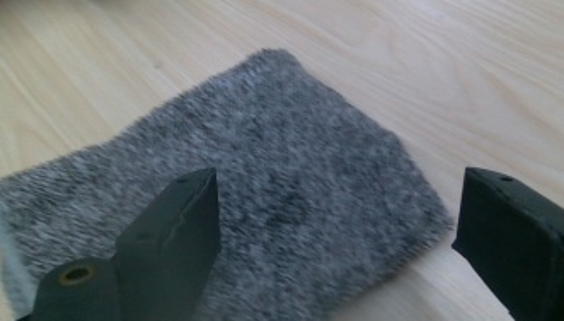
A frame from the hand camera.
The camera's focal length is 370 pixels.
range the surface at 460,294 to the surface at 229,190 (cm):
9.4
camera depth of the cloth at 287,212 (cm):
13.5
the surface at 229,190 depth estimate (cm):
14.1
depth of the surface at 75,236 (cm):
13.0
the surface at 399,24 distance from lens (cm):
20.5
